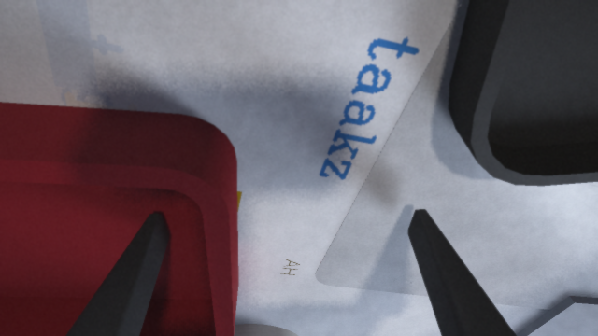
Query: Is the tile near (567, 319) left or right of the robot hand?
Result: right
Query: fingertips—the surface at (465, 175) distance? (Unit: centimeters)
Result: around 6.5 cm
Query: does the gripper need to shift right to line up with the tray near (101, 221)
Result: nope
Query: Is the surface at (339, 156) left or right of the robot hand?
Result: right
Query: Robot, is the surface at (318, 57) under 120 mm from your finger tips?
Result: yep
